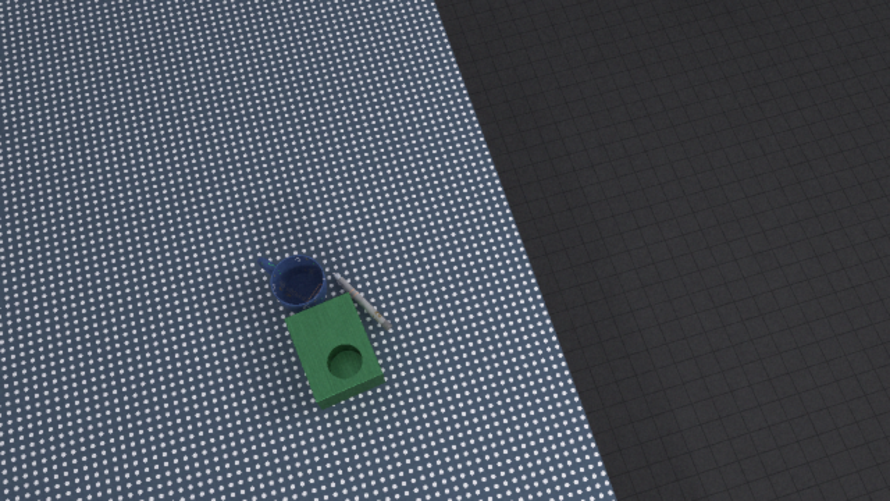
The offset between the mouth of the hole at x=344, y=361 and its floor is 0.03m.
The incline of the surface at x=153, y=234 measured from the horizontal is 0 degrees.
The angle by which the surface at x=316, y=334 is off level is 0 degrees.
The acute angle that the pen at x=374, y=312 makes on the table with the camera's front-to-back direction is 47 degrees.
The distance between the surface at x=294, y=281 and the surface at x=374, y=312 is 0.12m.
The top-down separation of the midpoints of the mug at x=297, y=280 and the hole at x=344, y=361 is 0.13m.
